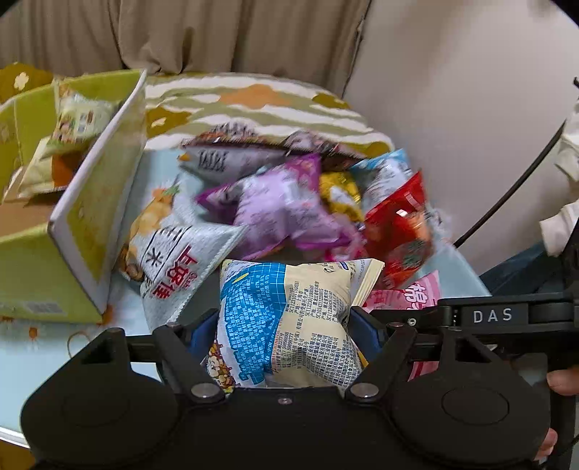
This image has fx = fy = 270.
**Question:** Quick one: depth of the green carton (centimeters)? Leave out the unit. (Use "skip" if it's out of view.)
**Answer:** 14.9

